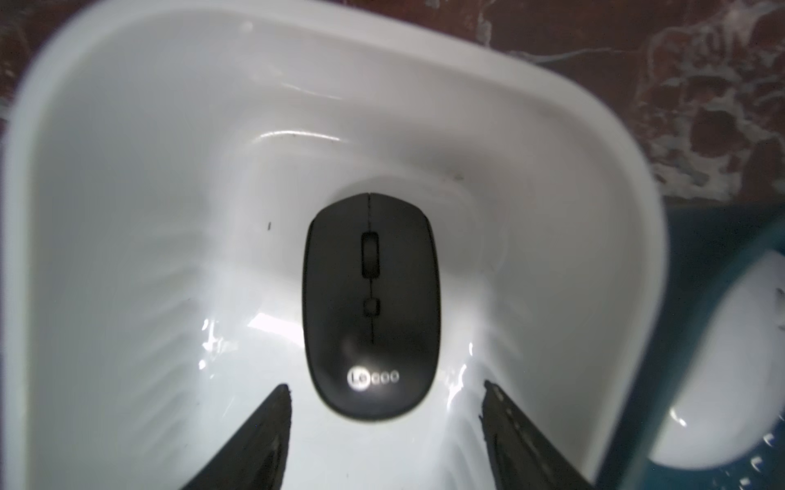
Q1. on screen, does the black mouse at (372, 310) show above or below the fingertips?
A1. above

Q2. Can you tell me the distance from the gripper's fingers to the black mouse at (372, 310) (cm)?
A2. 2.9

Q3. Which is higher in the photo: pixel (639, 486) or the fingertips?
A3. the fingertips

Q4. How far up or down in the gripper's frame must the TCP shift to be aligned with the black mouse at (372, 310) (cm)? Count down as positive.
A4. -2.1

